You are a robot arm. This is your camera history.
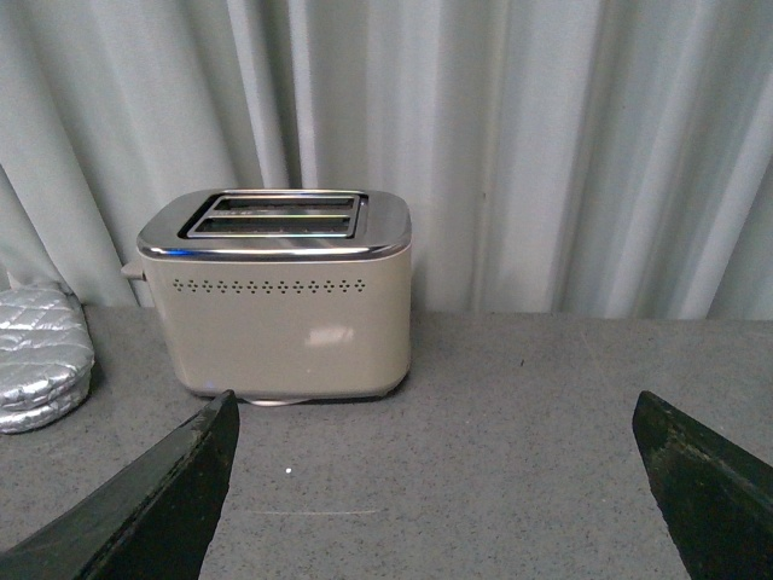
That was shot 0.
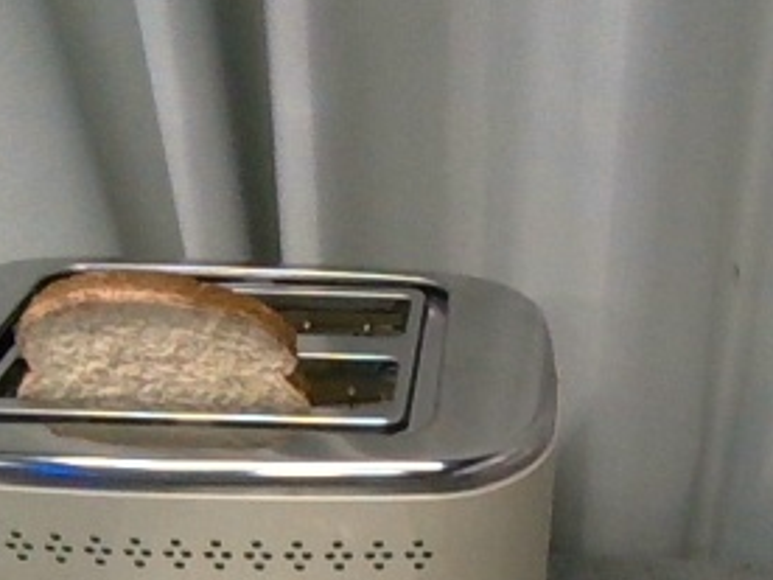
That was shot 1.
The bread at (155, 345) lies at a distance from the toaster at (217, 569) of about 78mm.
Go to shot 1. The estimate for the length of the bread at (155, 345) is 90mm.
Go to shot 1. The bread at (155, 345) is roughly 45mm across.
